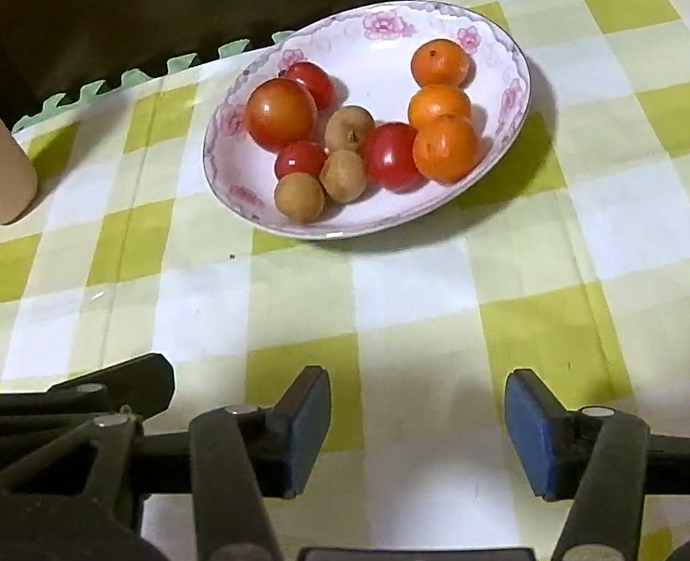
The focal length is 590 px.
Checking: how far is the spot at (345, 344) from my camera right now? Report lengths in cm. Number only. 27.5
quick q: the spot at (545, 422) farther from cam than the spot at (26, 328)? No.
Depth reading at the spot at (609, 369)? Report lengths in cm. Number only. 22.8
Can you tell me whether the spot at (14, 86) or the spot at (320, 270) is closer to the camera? spot at (320, 270)
